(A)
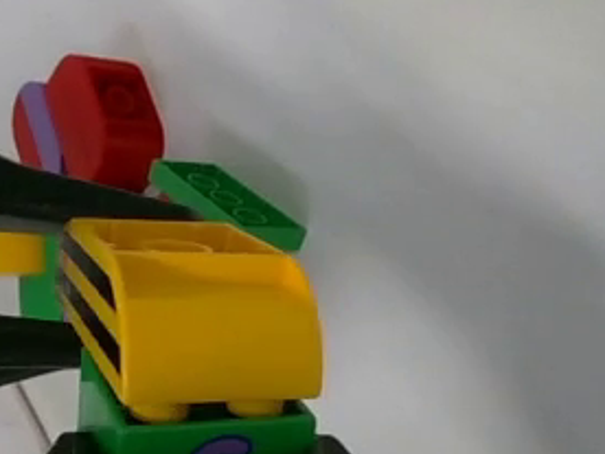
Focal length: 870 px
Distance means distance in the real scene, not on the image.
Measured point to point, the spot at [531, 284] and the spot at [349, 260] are 73 mm apart.
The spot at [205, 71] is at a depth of 374 mm.
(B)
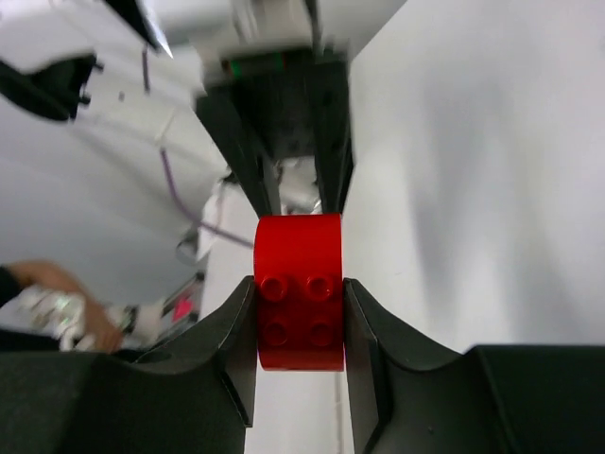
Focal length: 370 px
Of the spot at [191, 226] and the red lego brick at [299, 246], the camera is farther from the spot at [191, 226].
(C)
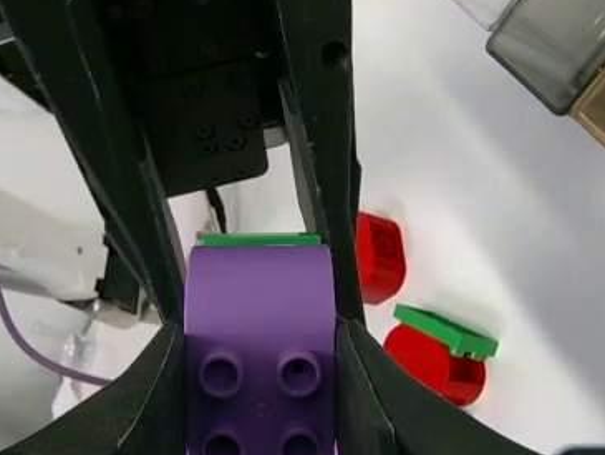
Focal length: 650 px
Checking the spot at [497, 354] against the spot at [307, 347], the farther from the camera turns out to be the spot at [497, 354].
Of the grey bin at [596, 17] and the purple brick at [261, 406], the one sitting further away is the grey bin.
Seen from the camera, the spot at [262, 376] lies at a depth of 133 mm.
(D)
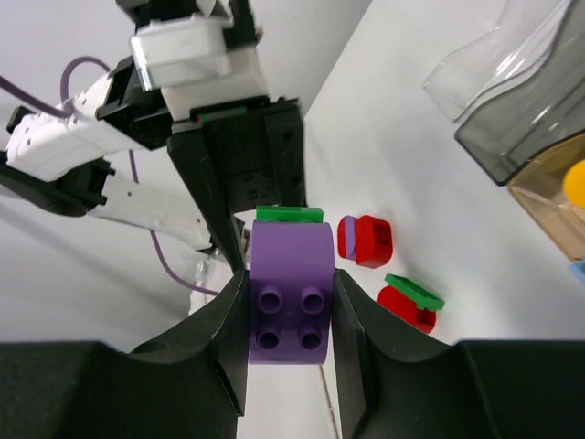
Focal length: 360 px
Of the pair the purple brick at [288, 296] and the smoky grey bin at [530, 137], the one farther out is the smoky grey bin.
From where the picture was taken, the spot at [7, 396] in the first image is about 502 mm away.
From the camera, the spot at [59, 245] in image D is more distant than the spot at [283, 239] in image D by 921 mm.
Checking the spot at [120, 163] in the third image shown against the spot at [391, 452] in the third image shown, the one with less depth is the spot at [391, 452] in the third image shown.
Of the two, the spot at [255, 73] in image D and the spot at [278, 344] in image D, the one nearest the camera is the spot at [278, 344] in image D.
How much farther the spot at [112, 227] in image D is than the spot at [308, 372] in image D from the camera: 508 mm.
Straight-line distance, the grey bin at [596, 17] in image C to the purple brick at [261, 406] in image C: 341 mm.
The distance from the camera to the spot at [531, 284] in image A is 259 mm.
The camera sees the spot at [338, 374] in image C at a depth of 128 mm.
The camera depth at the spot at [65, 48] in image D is 710 mm.
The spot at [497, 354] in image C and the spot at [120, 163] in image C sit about 292 mm from each other.
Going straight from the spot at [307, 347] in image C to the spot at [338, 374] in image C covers 9 mm.
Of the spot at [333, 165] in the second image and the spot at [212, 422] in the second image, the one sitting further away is the spot at [333, 165] in the second image.
